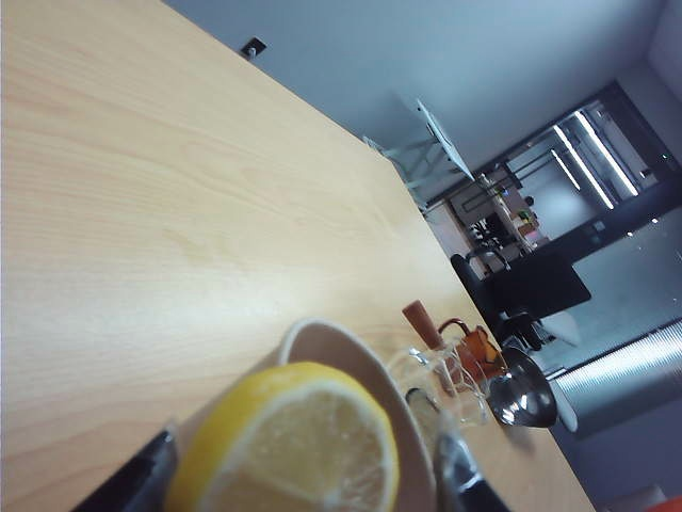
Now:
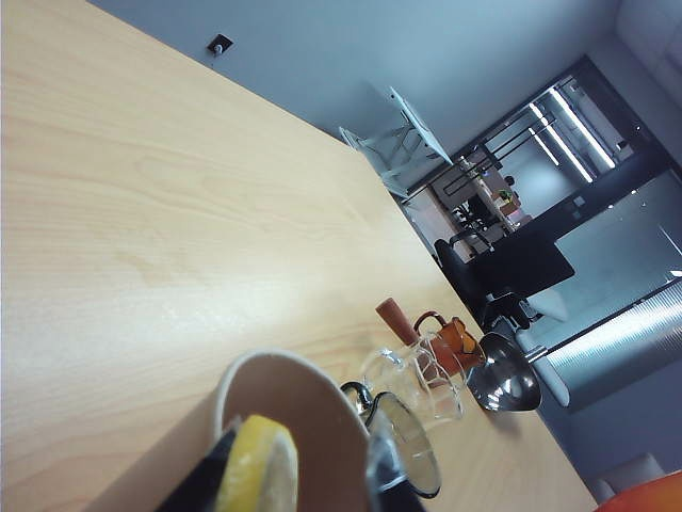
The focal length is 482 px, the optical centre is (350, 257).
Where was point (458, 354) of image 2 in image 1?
[481, 363]
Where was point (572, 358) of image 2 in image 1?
[582, 384]
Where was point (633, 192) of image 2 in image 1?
[654, 221]
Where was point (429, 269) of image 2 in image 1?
[451, 279]
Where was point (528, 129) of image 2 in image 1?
[550, 151]
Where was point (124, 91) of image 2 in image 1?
[173, 77]
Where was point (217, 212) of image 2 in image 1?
[255, 202]
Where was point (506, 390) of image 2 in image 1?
[522, 406]
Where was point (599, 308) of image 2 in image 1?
[613, 336]
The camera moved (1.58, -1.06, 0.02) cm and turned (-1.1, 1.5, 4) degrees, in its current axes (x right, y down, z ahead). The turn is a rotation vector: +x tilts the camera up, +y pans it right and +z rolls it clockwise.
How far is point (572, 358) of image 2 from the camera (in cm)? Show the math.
Match in image 1: (582, 384)
Lens distortion: small
Without the rotation = (582, 384) rotated by (1.1, -1.5, -4) degrees = (573, 357)
Shift in x = 573 - 572 = 1 px, too small to triangulate
Estimated depth ≈ 475.0 cm
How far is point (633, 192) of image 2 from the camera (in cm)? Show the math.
Match in image 1: (654, 221)
Lens distortion: small
Without the rotation = (654, 221) rotated by (1.1, -1.5, -4) degrees = (634, 192)
Shift in x = 634 - 633 = 1 px, too small to triangulate
Estimated depth ≈ 469.9 cm
